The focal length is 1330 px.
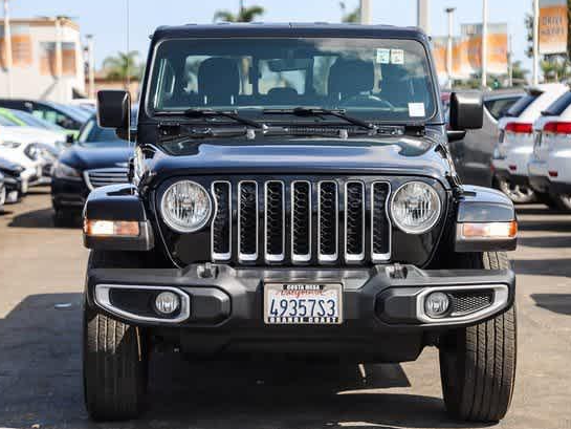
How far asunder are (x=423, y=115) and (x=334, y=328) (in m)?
1.97

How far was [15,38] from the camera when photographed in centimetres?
7605

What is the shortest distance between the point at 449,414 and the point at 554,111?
377 inches

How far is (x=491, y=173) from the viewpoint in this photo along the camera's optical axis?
1909 centimetres

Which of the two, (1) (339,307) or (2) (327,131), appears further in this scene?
(2) (327,131)

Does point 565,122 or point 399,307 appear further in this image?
point 565,122

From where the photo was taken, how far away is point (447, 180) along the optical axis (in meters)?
6.13

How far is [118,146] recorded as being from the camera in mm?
17335

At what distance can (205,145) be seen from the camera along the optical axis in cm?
651

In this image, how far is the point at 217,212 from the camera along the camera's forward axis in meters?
5.95

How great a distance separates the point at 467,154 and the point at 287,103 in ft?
40.9

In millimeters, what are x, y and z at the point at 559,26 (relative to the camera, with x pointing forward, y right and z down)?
(36421, 7527, -5143)

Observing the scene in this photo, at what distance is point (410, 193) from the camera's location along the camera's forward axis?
5.97 meters

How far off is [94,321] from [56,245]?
8865 millimetres

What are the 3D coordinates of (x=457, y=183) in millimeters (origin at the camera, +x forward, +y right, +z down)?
(6244, 808, -148)

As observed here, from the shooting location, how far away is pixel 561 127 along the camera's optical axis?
49.6ft

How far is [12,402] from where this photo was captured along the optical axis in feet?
22.4

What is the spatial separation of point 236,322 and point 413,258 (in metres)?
0.90

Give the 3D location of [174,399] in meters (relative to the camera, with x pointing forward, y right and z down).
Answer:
(6.88, -0.57, 0.95)

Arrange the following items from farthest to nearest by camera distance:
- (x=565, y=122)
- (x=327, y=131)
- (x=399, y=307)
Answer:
(x=565, y=122) → (x=327, y=131) → (x=399, y=307)

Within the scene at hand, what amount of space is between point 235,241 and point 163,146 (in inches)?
38.6

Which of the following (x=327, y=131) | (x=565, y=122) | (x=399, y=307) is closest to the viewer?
(x=399, y=307)

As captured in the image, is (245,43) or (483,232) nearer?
(483,232)
